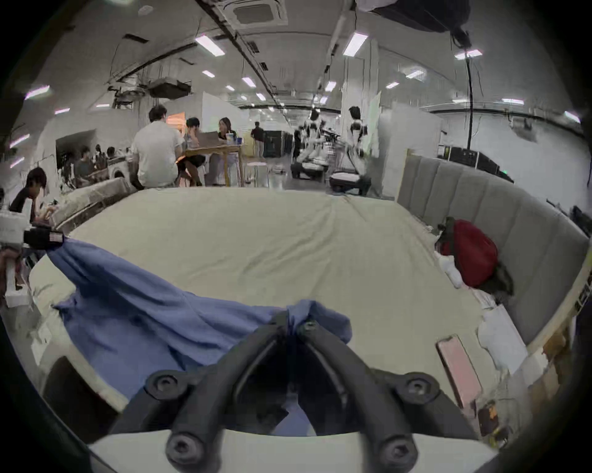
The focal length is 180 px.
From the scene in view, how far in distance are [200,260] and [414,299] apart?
54.6 centimetres

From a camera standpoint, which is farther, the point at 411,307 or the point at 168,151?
the point at 168,151

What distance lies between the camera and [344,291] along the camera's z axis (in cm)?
36.7

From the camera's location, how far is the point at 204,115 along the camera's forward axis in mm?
5010

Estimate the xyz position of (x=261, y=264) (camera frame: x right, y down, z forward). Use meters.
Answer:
(-0.087, 0.069, 0.431)

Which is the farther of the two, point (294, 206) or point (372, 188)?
point (372, 188)

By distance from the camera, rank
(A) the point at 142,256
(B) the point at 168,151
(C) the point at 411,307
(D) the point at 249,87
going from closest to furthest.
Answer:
(C) the point at 411,307
(A) the point at 142,256
(B) the point at 168,151
(D) the point at 249,87

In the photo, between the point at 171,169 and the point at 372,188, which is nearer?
the point at 171,169

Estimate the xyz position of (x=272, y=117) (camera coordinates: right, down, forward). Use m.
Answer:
(-1.028, -5.286, 6.556)

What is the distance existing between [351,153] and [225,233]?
109.07 inches

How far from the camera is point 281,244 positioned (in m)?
0.52

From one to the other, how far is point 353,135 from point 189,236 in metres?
2.76

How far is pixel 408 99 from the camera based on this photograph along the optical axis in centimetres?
454.3

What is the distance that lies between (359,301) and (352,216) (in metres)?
0.49

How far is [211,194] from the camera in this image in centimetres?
91.6

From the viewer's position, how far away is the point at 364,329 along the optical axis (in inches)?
11.05

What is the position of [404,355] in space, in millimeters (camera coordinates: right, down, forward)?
(191, 210, 224)

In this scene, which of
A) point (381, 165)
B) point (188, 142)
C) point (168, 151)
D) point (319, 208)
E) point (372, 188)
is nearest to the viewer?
point (319, 208)

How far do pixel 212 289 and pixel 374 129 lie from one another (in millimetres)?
3727

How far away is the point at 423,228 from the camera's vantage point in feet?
2.24

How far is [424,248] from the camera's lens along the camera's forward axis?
1.773 feet

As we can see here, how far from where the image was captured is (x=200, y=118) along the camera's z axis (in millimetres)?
4921

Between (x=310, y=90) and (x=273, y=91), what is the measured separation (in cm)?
173.2
